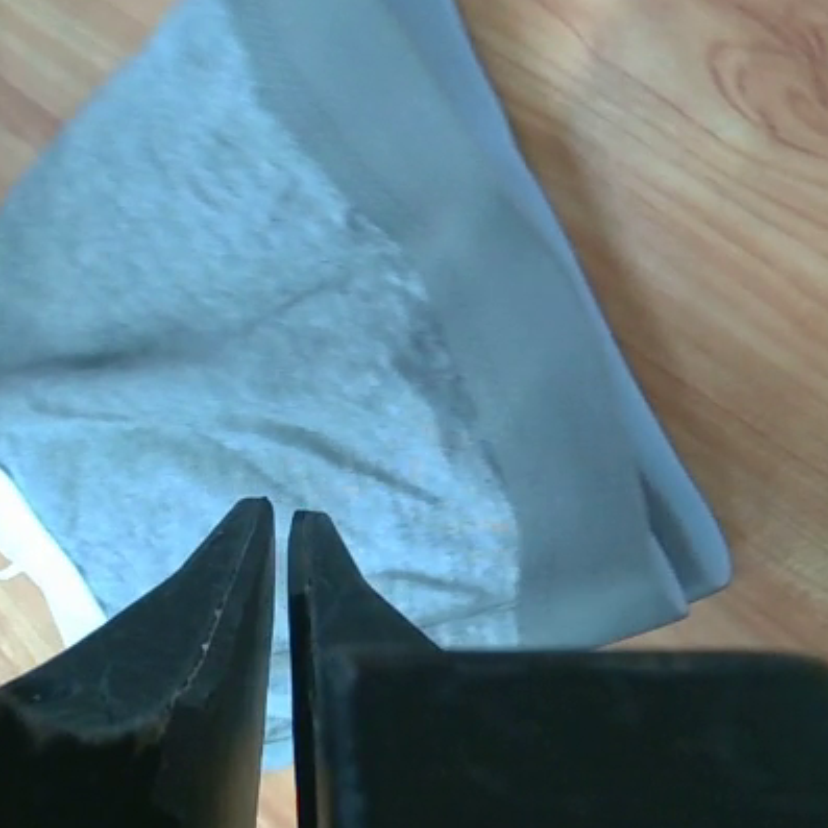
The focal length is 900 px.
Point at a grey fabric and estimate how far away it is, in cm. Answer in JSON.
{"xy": [261, 305], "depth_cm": 21.4}
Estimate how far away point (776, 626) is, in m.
0.167
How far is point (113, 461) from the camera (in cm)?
25.8
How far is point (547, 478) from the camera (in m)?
0.181
